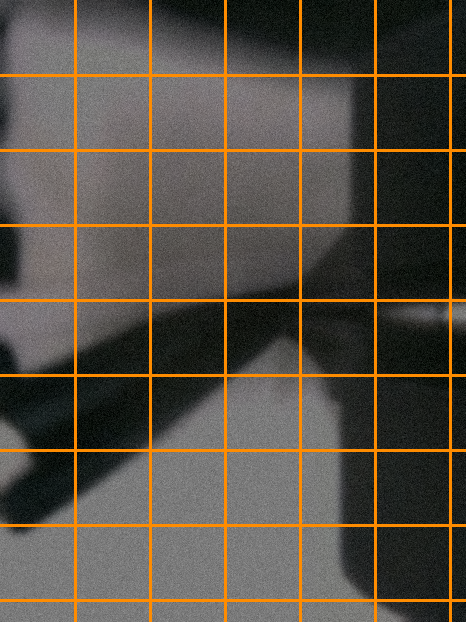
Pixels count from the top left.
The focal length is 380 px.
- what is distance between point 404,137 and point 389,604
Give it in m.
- About 0.039 metres
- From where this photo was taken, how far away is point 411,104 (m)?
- About 0.031 metres
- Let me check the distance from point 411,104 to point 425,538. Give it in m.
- About 0.035 metres
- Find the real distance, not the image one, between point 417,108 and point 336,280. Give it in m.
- About 0.056 metres
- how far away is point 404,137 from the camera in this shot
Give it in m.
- About 0.031 metres
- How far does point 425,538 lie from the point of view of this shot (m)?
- About 0.030 metres
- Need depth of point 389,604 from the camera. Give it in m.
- About 0.032 metres
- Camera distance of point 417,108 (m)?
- About 0.030 metres
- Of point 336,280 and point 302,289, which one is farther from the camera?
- Point 302,289
